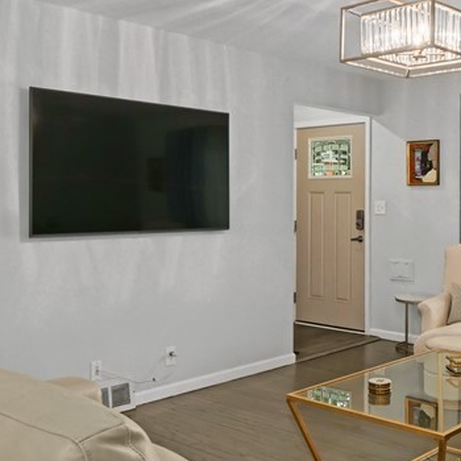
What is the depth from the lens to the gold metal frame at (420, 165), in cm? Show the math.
Edges: (422, 140), (422, 186)
True span across the line of sight ≈ 41.8 cm
Span in the image = 186 - 140 = 46 px
Focal length ≈ 620 px
Distance = focal length · true span / span in the image = 620 · 41.8 / 46 = 563.4 cm
